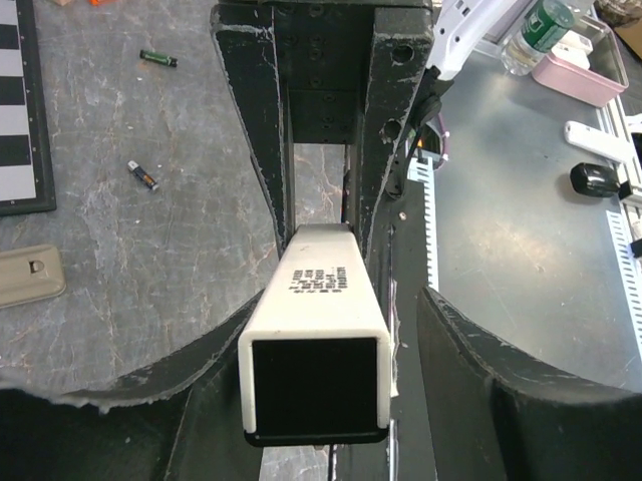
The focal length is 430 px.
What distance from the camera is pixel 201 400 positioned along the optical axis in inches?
2.73

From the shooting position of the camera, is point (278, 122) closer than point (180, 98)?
Yes

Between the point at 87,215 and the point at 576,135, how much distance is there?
760mm

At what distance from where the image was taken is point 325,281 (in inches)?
4.62

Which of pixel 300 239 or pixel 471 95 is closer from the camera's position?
pixel 300 239

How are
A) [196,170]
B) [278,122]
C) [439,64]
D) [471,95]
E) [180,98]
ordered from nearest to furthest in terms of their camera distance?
1. [278,122]
2. [439,64]
3. [196,170]
4. [180,98]
5. [471,95]

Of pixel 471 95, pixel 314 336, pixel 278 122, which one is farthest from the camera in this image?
pixel 471 95

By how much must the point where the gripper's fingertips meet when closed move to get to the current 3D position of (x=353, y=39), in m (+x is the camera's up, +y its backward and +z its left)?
(0.096, -0.015, -0.003)

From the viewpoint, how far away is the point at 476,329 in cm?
10.1

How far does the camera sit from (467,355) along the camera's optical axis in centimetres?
8.5

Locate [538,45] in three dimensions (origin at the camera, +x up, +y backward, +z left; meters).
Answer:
(0.333, -0.710, -0.370)

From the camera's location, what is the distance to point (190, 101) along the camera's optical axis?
1.789 feet

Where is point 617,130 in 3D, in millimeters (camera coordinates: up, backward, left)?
(216, -805, -582)

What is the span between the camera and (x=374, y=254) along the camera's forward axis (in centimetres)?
53.4

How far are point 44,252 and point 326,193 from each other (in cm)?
30.2

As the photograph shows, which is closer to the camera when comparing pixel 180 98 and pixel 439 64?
pixel 439 64

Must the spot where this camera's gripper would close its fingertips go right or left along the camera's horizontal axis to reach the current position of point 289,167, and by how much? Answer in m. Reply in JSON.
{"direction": "left", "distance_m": 0.023}

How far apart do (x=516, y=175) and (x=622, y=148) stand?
271mm

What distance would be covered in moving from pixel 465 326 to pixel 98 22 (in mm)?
617

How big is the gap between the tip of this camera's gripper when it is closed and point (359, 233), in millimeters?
55

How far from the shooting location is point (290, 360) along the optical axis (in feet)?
0.276

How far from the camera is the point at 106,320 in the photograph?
421 mm

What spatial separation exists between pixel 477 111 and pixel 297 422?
71.5 cm

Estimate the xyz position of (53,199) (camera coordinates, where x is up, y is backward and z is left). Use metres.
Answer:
(0.039, -0.430, 0.254)

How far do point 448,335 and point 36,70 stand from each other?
545 millimetres

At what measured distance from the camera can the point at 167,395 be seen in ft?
0.212

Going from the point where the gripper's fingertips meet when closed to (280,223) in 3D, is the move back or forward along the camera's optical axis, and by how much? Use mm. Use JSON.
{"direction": "forward", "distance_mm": 47}
